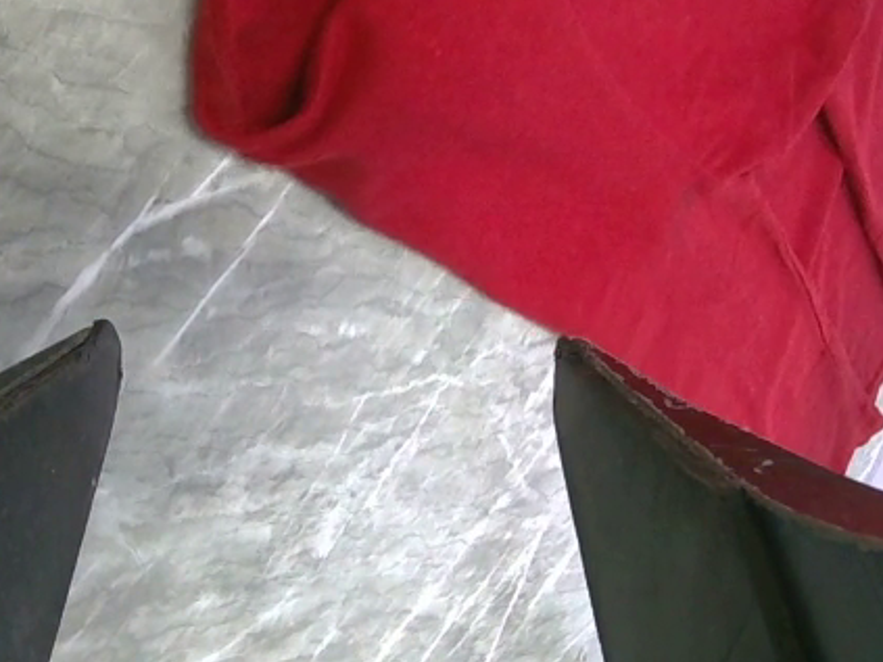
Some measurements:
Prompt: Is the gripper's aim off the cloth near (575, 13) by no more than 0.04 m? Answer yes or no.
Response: no

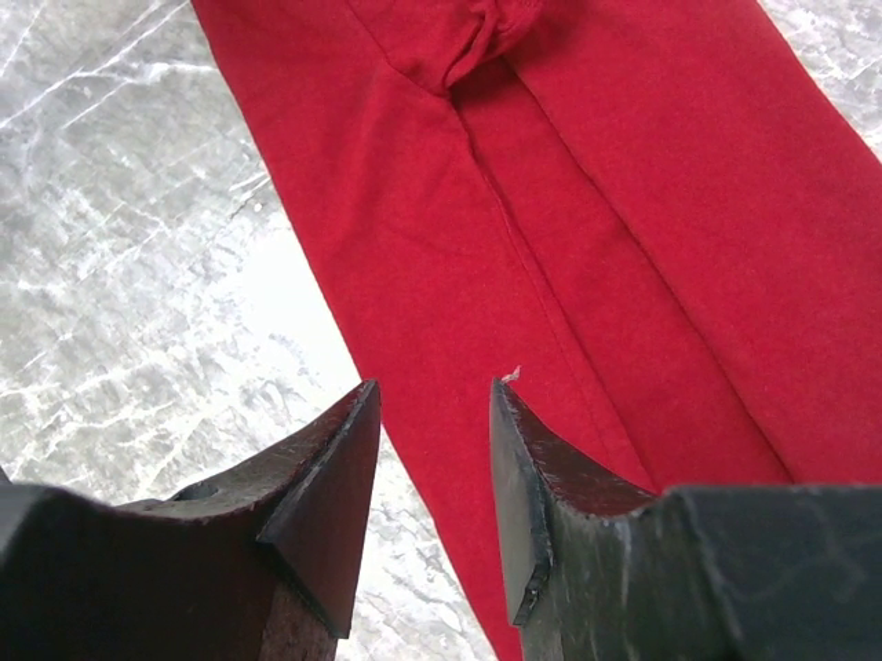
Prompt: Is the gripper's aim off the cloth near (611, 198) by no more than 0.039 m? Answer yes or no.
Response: no

